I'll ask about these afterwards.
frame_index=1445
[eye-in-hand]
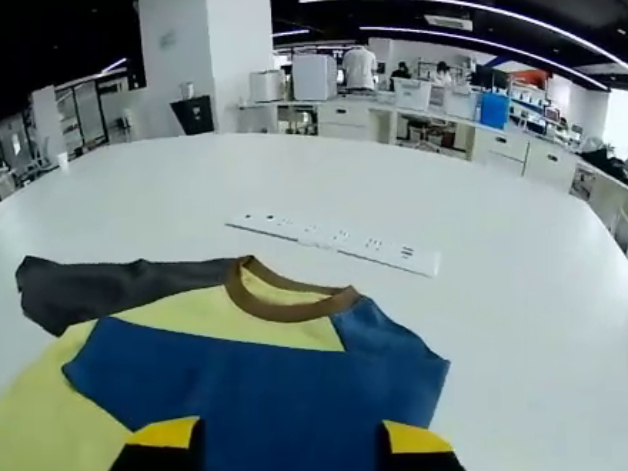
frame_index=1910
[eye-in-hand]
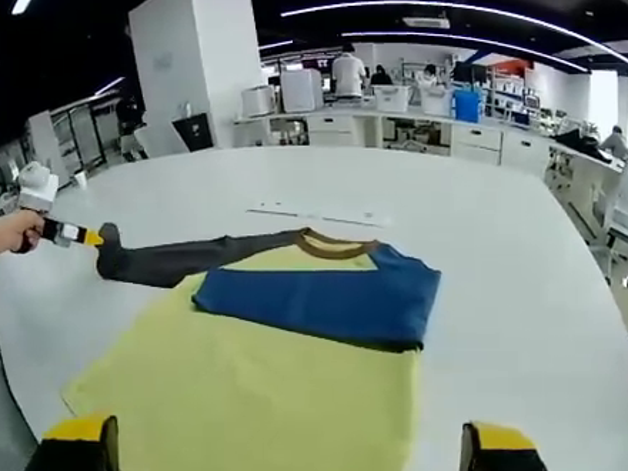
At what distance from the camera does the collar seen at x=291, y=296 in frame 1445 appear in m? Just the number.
0.280

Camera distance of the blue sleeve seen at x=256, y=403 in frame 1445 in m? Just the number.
0.180

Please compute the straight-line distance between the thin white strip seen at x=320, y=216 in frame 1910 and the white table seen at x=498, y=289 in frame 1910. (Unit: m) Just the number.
0.349

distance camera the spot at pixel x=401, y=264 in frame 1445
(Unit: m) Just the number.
0.332

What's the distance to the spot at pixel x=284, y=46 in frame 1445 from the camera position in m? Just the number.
5.457

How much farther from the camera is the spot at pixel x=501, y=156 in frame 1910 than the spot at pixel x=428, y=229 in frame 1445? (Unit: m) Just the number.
1.499

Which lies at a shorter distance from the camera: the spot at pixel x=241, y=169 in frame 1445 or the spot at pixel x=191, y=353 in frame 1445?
spot at pixel x=191, y=353 in frame 1445

